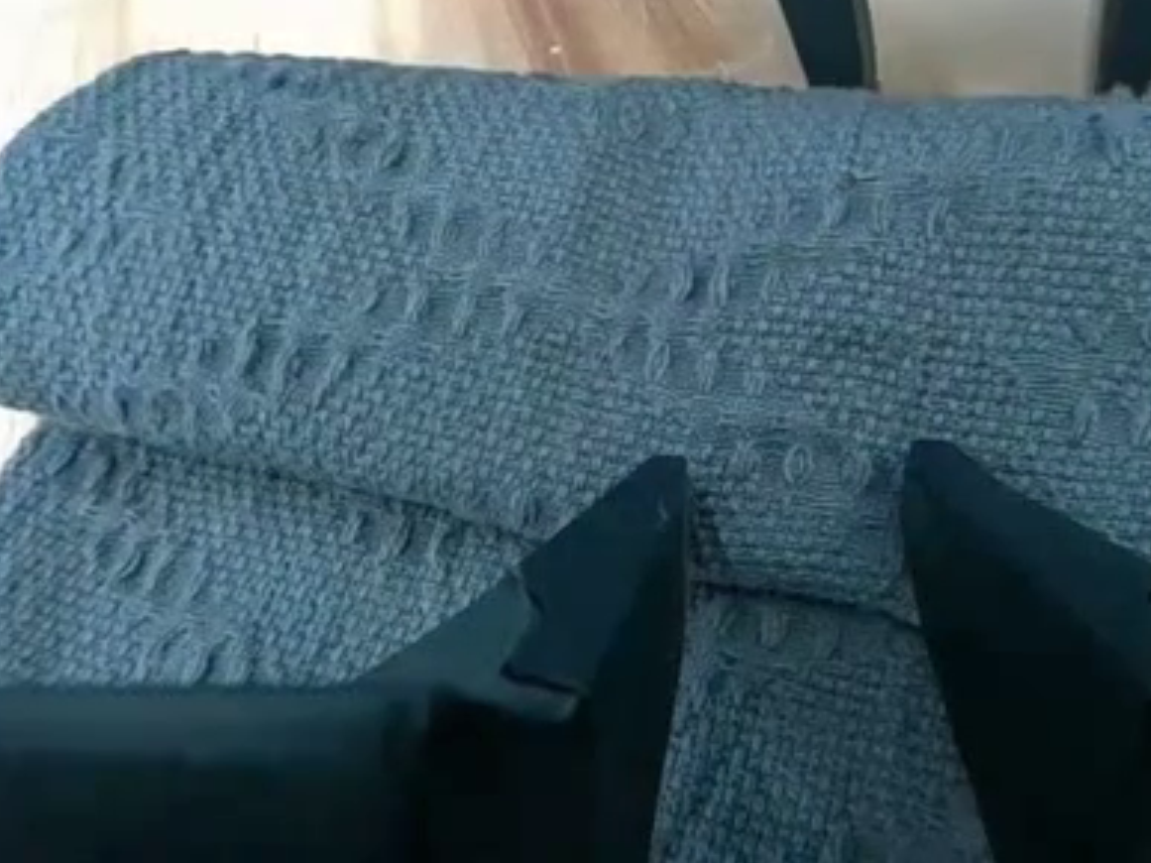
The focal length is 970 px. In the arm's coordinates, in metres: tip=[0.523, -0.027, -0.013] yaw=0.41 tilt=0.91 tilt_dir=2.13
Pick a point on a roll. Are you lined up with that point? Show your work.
Roll: at (786, 465)
Spot straight below the gripper: (811, 507)
Error right in the picture ≈ -0.002 m
Error up in the picture ≈ 0.001 m
Picture right, in the arm's axes = (cos(yaw), sin(yaw)) = (cos(0.41), sin(0.41)) = (0.917, 0.399)
Picture up, in the arm's axes = (-sin(yaw), cos(yaw)) = (-0.399, 0.917)
Move = error right * picture right + error up * picture up = -0.002 * (0.917, 0.399) + 0.001 * (-0.399, 0.917) = (-0.002, 0.000) m
Target = tip + move = (0.523, -0.027) + (-0.002, 0.000) = (0.521, -0.027) m
Length of the move = sqrt((-0.002)^2 + 0.000^2) = 0.002 m
Lined up (within 0.02 m)? 0.002 < 0.02, so yes
